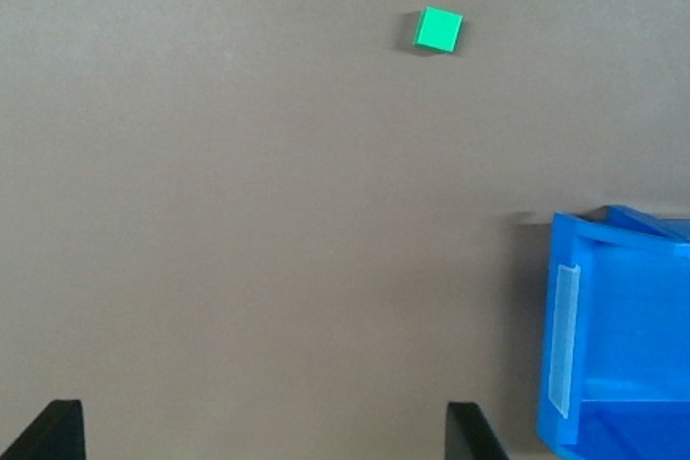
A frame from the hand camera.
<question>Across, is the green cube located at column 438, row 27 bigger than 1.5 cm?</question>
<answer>yes</answer>
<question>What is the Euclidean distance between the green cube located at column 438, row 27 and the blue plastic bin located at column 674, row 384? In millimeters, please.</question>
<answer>Around 469 mm, point to point.</answer>
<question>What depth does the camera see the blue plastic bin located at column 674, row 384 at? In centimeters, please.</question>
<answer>Roughly 67.1 cm from the viewpoint.</answer>
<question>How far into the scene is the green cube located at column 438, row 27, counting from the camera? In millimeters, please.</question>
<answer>I'd estimate 586 mm.</answer>
